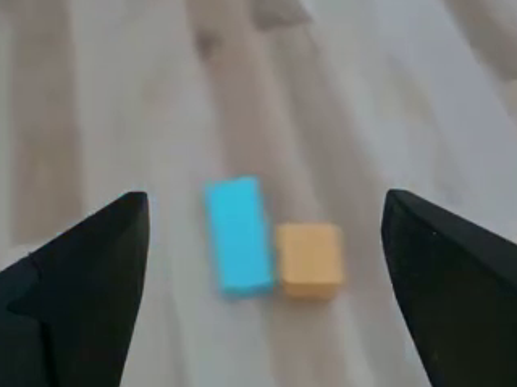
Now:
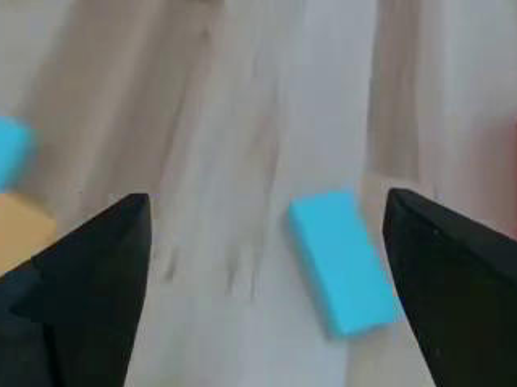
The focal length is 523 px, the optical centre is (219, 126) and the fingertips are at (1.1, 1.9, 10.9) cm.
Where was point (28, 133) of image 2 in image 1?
[256, 178]
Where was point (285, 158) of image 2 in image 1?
[437, 109]
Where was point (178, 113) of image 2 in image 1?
[339, 113]
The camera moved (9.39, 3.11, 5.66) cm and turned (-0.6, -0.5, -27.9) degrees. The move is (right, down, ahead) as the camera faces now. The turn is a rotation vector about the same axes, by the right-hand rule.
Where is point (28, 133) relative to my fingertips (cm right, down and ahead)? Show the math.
In image 1: (256, 178)
Lens distortion: small
Corrected for the turn = (256, 178) rotated by (0.6, 0.5, 27.9) degrees = (233, 185)
Disparity in x = 233 − 28 = 205 px
Pixels from centre = 233 − 219 = 14 px
Depth = (focal length × move right − pixels from centre × move ahead) / disparity = (523 × 9.39 − 14 × 5.66) / 205 = (4910.97 − 79.24) / 205 = 4831.73 / 205 = 23.6 cm
Right of the camera = (x − centre x) × depth / focal length = (28 − 219) × 23.6 / 523 = -8.6 cm
Down from the camera = (y − centre y) × depth / focal length = (133 − 126) × 23.6 / 523 = 0.3 cm
Offset = (right, down, depth) − fingertips = (-8.6, 0.3, 23.6) − (1.1, 1.9, 10.9) = (-9.7, -1.6, 12.7) cm
Would the fingertips close on that exact spot? no
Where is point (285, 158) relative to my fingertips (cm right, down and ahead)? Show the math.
In image 1: (437, 109)
Lens distortion: small
Corrected for the turn = (437, 109) rotated by (0.6, 0.5, 27.9) degrees = (426, 209)
Disparity in x = 426 − 285 = 141 px
Pixels from centre = 426 − 219 = 207 px
Depth = (focal length × move right − pixels from centre × move ahead) / disparity = (523 × 9.39 − 207 × 5.66) / 141 = (4910.97 − 1171.62) / 141 = 3739.35 / 141 = 26.5 cm
Right of the camera = (x − centre x) × depth / focal length = (285 − 219) × 26.5 / 523 = 3.3 cm
Down from the camera = (y − centre y) × depth / focal length = (158 − 126) × 26.5 / 523 = 1.6 cm
Offset = (right, down, depth) − fingertips = (3.3, 1.6, 26.5) − (1.1, 1.9, 10.9) = (2.2, -0.3, 15.6) cm
Would the fingertips close on that exact spot? no
